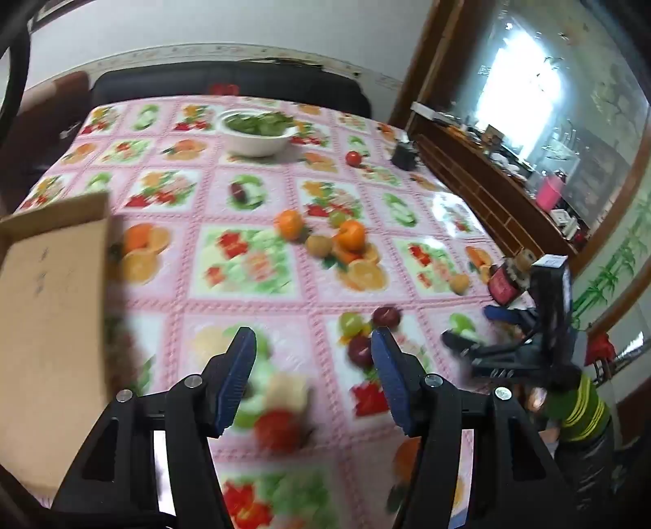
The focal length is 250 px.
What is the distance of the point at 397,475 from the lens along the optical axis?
0.386ft

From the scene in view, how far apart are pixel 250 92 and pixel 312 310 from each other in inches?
55.15

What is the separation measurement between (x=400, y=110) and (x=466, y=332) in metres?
1.664

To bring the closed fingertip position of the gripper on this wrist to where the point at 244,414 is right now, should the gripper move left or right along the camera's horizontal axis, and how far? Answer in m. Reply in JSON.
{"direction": "left", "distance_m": 0.041}

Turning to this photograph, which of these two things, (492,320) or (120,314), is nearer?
(120,314)

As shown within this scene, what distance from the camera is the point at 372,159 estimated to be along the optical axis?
0.526 metres

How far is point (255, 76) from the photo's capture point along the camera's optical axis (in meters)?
1.106

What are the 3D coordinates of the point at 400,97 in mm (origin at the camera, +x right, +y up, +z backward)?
(587, 1137, -1325)

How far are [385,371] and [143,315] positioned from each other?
16.1 cm

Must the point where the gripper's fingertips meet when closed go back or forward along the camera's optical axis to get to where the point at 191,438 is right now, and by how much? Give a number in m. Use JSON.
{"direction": "back", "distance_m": 0.082}

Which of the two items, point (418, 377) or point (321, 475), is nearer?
point (418, 377)

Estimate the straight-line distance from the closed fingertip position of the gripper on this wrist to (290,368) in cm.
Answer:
4.7

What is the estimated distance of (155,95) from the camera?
3.117 ft

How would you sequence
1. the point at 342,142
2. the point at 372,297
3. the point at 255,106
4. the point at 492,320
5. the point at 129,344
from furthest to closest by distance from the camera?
the point at 342,142 > the point at 255,106 > the point at 492,320 > the point at 372,297 > the point at 129,344

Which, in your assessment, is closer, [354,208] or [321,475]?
[321,475]

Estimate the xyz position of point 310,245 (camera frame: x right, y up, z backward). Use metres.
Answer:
(-0.002, 0.020, -0.233)

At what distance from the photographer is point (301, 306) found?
0.656ft

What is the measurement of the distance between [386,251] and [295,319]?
0.501 feet

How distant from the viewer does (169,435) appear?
0.048 metres

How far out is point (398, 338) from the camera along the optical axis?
0.205 metres

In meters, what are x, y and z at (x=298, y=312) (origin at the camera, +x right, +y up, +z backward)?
(-0.011, -0.035, -0.195)

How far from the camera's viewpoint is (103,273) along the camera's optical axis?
15.2 centimetres

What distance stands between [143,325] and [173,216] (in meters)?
0.124

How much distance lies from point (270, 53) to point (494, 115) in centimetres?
165.2

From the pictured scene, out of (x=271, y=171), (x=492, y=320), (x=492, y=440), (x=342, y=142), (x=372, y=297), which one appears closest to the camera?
(x=492, y=440)

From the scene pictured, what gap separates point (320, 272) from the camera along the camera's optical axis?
233 millimetres

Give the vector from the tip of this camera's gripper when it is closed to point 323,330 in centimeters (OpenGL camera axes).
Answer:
(0.8, -1.4, -5.9)
